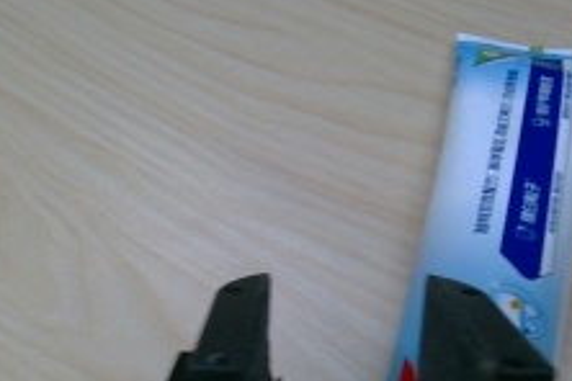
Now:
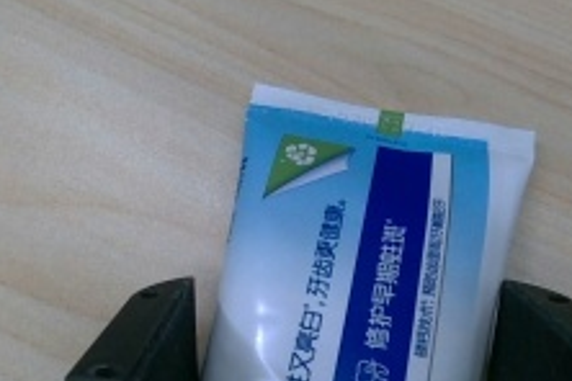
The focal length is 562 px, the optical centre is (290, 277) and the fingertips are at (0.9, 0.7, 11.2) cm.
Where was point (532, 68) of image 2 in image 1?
out of view
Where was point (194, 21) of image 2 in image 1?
[421, 9]
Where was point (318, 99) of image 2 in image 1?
[494, 40]
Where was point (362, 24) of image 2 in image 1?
[516, 13]
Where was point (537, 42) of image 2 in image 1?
out of view
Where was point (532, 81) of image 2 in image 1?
out of view
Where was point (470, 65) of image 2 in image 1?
out of view
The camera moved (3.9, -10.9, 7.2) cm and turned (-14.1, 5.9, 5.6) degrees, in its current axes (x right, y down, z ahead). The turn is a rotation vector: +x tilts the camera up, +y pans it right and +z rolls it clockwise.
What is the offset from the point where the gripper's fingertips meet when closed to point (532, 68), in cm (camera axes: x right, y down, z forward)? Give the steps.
Same point in image 1: out of view, so can't triangulate
Depth by eye ~ 12.3 cm
Right of the camera = (x - centre x) * depth / focal length = (532 - 290) * 12.3 / 562 = 5.3 cm
Down from the camera = (y - centre y) * depth / focal length = (68 - 277) * 12.3 / 562 = -4.6 cm
From the fingertips = (right, down, depth) - fingertips = (5.3, -4.6, 12.3) - (0.9, 0.7, 11.2) = (4.4, -5.3, 1.1) cm
If I closed now, would that point be between the fingertips? no
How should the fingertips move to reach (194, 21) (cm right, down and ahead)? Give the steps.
Same point in image 1: (421, 9)
Lens distortion: small
Without the rotation = (421, 9) rotated by (14.1, -5.9, -5.6) degrees = (340, -192)
Parallax in y = -192 - 21 = -213 px
Pixels from centre = -192 - 277 = -469 px
Depth = (focal length * move down - pixels from centre * move ahead) / parallax = (562 * (-10.9) - (-469) * 7.2) / (-213) = (-6125.8 - (-3376.8)) / (-213) = -2749 / (-213) = 12.9 cm
Right of the camera = (x - centre x) * depth / focal length = (194 - 290) * 12.9 / 562 = -2.2 cm
Down from the camera = (y - centre y) * depth / focal length = (21 - 277) * 12.9 / 562 = -5.9 cm
From the fingertips = (right, down, depth) - fingertips = (-2.2, -5.9, 12.9) - (0.9, 0.7, 11.2) = (-3.1, -6.6, 1.7) cm
If I closed now, would that point be between the fingertips? no
